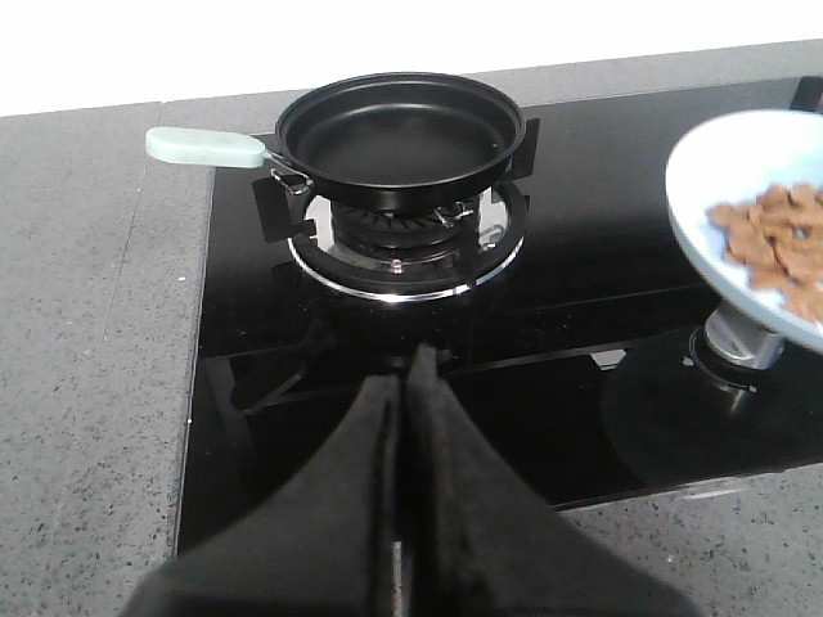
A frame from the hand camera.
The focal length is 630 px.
- How far is the plate from where the picture was taken?
- 354 mm
- Give an estimate of the overall length of the pale green handle.
- 63 mm
- If you measured straight from the plate at (733, 154) to the pale green handle at (170, 144) with a ruler, what would you get?
- 308 mm
